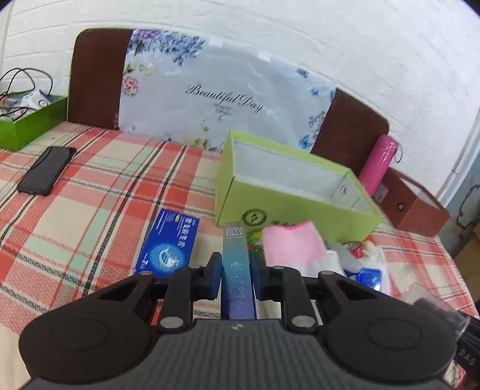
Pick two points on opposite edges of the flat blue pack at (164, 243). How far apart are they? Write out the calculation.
True span ≈ 5.6 cm
Edges: (146, 238), (191, 252)
Apparent span = √((191 − 146)² + (252 − 238)²) = 47 px
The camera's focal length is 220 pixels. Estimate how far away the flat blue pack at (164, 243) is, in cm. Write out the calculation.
Depth = focal length × true span ÷ apparent span = 220 × 5.6 ÷ 47 = 26.2 cm
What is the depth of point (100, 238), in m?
0.243
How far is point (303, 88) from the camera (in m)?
0.442
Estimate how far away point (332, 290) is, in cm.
7.7
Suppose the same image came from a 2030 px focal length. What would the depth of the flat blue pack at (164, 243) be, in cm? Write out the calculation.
Depth = focal length × true span ÷ apparent span = 2030 × 5.6 ÷ 47 = 241.9 cm
